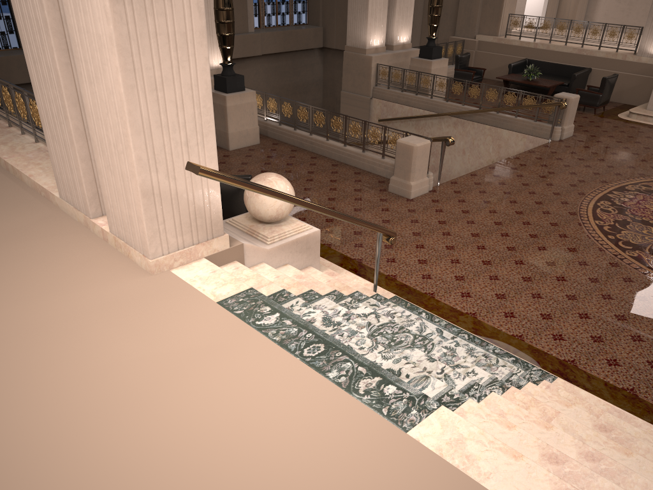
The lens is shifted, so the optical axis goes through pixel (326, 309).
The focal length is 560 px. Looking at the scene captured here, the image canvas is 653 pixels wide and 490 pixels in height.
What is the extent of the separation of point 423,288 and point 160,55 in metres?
3.64

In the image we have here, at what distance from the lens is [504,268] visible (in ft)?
22.0

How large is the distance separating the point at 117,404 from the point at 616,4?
21709mm

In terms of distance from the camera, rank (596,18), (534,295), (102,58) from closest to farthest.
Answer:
(102,58), (534,295), (596,18)

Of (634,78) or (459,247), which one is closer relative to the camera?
(459,247)

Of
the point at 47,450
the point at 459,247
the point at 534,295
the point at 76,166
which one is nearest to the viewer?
the point at 47,450

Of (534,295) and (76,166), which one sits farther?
(534,295)

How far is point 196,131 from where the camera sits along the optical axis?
167 inches

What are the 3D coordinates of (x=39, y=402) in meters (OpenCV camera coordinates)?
(-1.64, 0.53, 3.20)

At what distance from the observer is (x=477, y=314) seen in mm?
5850

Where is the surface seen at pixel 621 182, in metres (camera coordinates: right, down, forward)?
(4.92, -2.12, 9.37)

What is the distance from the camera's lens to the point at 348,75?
14496 millimetres

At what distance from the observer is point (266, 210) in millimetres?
5333

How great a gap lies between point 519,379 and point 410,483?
1864 millimetres

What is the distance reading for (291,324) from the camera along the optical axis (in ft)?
12.9

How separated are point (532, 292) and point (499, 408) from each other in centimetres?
300

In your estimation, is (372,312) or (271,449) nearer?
(271,449)

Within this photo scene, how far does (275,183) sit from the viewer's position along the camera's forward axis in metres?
5.32

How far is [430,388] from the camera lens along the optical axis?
3588mm

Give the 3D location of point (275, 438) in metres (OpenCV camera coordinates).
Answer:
(-0.27, 0.69, 3.01)

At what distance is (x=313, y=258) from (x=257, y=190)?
1781 millimetres

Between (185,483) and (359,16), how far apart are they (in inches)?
535

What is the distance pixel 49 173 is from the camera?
5.98 meters
